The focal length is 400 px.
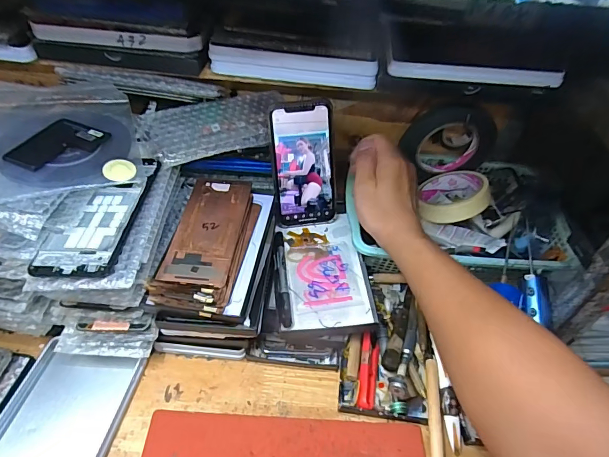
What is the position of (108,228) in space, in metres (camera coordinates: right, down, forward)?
(-0.181, 0.000, 0.370)

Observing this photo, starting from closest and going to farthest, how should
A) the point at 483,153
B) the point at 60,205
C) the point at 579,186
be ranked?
1. the point at 60,205
2. the point at 483,153
3. the point at 579,186

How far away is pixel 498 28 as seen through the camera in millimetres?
472

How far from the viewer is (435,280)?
35.2 cm

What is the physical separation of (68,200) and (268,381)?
26.1cm

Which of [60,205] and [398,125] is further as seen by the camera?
[398,125]

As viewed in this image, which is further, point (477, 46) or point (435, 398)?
point (477, 46)

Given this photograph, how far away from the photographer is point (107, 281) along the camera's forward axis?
0.334 m

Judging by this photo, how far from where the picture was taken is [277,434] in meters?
0.370

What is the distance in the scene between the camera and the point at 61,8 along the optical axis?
15.46 inches

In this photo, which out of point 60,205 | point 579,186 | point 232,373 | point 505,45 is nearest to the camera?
point 60,205

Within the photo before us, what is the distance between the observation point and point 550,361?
0.262m

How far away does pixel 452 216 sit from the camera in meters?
0.506

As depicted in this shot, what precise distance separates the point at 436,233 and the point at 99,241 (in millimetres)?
387

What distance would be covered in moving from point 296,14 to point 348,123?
0.504 feet

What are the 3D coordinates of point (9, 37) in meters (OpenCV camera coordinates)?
(-0.296, -0.192, 0.403)

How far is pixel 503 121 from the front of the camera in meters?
0.527

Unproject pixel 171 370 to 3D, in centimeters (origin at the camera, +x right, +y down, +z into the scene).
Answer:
(-13.6, 14.6, 41.2)

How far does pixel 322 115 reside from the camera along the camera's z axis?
459mm

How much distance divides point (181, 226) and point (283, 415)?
22.0 centimetres

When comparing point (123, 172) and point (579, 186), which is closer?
point (123, 172)

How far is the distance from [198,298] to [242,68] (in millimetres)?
247

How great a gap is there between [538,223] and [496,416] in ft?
1.048
